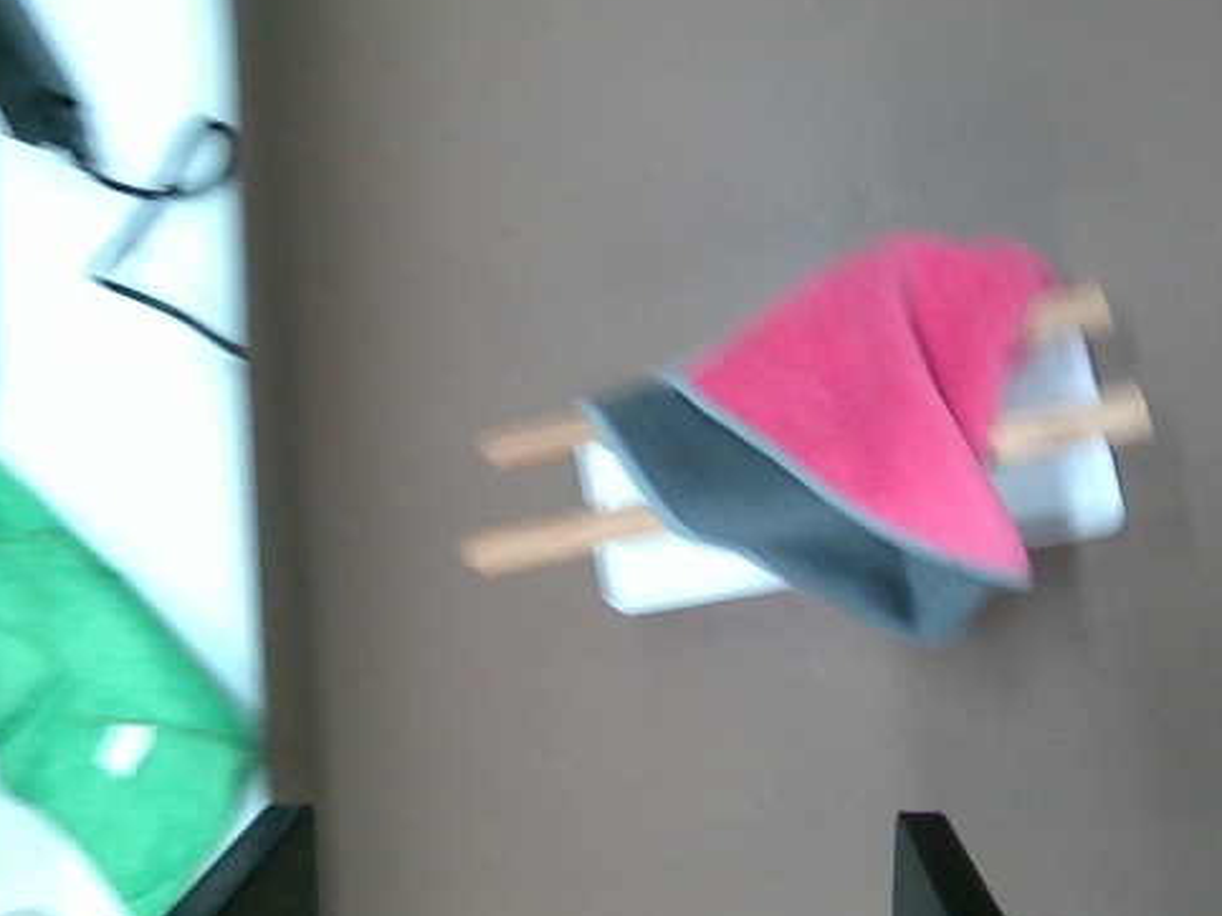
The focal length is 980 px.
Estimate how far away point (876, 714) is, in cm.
43.4
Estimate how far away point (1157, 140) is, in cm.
40.7
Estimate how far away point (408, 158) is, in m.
0.525
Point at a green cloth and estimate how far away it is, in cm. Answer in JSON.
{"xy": [24, 636], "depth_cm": 59.2}
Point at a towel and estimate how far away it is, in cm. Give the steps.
Pixel: (818, 446)
Endpoints: (791, 291), (971, 614)
Apparent size = √((971 - 791)² + (614 - 291)²) = 370 px
True size ≈ 13.0 cm
Depth = focal length × true size / apparent size = 980 × 13.0 / 370 = 34.4 cm
